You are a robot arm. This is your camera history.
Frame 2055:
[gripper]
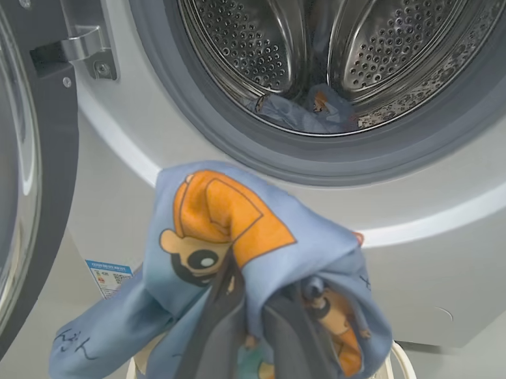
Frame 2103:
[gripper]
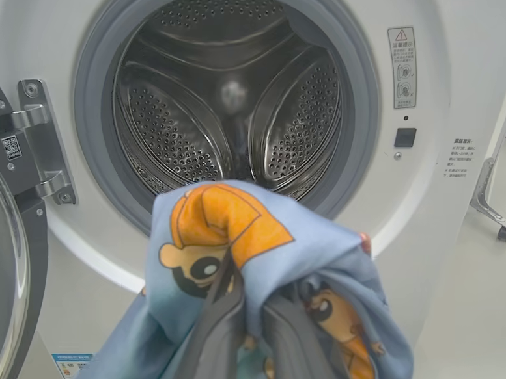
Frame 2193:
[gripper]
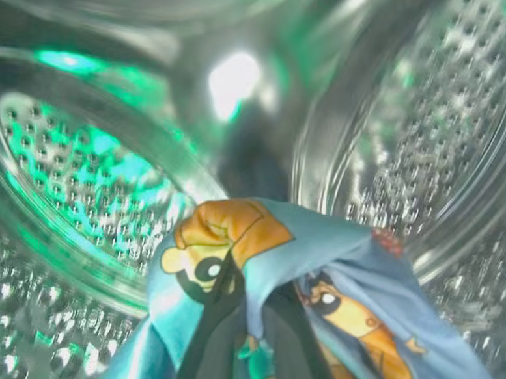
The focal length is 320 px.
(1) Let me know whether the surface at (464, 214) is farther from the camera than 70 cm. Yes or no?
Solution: No
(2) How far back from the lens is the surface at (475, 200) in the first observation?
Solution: 32.5 cm
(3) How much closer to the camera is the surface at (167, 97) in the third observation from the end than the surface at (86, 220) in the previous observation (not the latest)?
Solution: 10.3 cm
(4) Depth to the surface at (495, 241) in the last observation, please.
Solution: 27.9 cm
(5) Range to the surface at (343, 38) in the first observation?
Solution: 57.7 cm
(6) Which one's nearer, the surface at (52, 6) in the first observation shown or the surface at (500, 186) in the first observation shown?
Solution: The surface at (52, 6) in the first observation shown
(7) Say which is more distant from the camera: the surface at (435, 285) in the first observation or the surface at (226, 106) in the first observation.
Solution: The surface at (435, 285) in the first observation
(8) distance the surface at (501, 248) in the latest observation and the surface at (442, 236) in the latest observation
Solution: 4.9 cm
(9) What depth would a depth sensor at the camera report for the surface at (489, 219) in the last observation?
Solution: 28.8 cm
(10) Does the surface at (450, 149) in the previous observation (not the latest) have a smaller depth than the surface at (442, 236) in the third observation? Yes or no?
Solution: No
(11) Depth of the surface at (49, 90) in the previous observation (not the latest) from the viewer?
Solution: 33.0 cm
